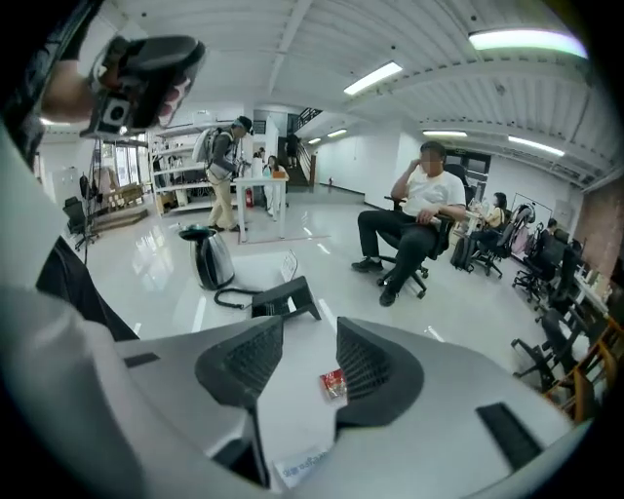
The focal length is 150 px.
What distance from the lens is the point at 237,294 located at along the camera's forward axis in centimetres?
49.6

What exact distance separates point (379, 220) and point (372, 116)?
14.062 feet

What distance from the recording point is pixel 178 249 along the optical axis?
1.49 metres

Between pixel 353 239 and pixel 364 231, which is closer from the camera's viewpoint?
pixel 364 231

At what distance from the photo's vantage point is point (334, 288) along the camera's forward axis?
117.4 centimetres

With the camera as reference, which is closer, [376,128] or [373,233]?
[373,233]

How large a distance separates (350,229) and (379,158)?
3.11 m

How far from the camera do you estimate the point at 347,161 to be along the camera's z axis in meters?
5.12

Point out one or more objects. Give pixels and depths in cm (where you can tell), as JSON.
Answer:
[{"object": "tea bag", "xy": [333, 383]}, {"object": "kettle", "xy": [211, 258], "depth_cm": 44.9}]

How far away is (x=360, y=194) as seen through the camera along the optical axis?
191.79 inches

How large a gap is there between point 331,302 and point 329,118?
5234mm

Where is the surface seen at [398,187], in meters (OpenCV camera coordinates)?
(0.820, -0.539, 1.186)

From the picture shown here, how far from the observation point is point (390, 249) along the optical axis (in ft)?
6.22

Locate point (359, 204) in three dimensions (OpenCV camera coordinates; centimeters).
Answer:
(170.5, -143.3, 479.6)

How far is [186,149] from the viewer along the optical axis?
219.4cm

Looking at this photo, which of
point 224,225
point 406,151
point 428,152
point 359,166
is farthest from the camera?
point 359,166

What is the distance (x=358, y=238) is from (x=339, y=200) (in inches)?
108.24

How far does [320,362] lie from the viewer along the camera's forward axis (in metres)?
0.33
